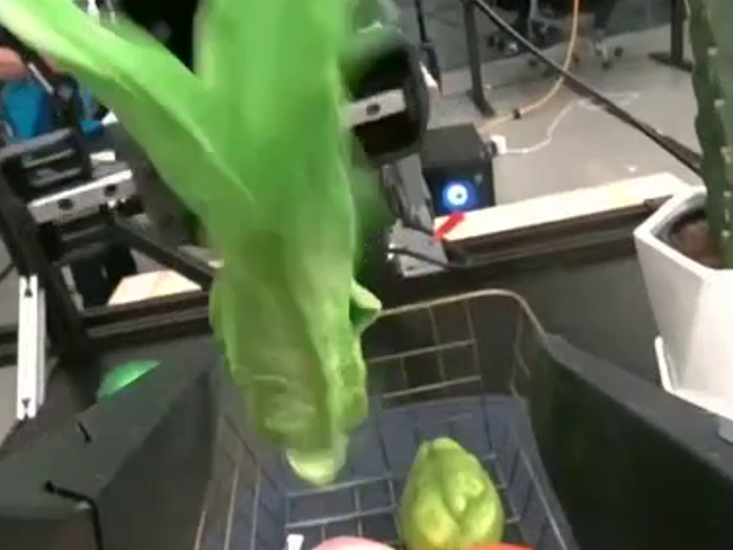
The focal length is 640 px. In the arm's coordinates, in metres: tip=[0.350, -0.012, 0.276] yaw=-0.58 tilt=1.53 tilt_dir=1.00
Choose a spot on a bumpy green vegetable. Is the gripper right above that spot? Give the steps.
Bumpy green vegetable: at (447, 496)
Where the gripper would land: below the image
Error right in the image ≈ 0.015 m
Error up in the image ≈ 0.185 m
Image right, in the arm's axes = (cos(yaw), sin(yaw)) = (cos(-0.58), sin(-0.58)) = (0.836, -0.548)
Image up, in the arm's axes = (-sin(yaw), cos(yaw)) = (0.548, 0.836)
Move = error right × image right + error up × image up = 0.015 × (0.836, -0.548) + 0.185 × (0.548, 0.836) = (0.114, 0.146) m
Goal = tip + move = (0.350, -0.012) + (0.114, 0.146) = (0.464, 0.134) m
Length of the move = √(0.114² + 0.146²) = 0.185 m
Lined up (within 0.02 m)? 0.185 ≥ 0.02, so no
